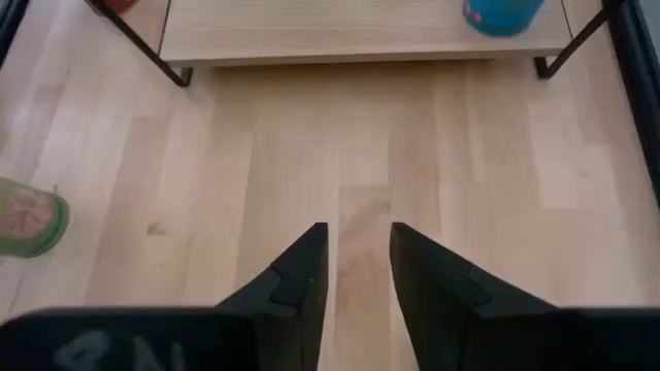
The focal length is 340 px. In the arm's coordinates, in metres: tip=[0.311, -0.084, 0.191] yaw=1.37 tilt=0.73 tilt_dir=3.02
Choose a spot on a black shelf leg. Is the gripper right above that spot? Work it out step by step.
Black shelf leg: at (182, 78)
Where the gripper would land: (358, 289)
Error right in the image ≈ -0.189 m
Error up in the image ≈ 0.221 m
Image right, in the arm's axes = (cos(yaw), sin(yaw)) = (cos(1.37), sin(1.37)) = (0.199, 0.980)
Image up, in the arm's axes = (-sin(yaw), cos(yaw)) = (-0.980, 0.199)
Move = error right × image right + error up × image up = -0.189 × (0.199, 0.980) + 0.221 × (-0.980, 0.199) = (-0.254, -0.141) m
New position = tip + move = (0.311, -0.084) + (-0.254, -0.141) = (0.057, -0.225) m
Length of the move = √((-0.254)² + (-0.141)²) = 0.291 m
Lined up (within 0.02 m)? 0.291 ≥ 0.02, so no
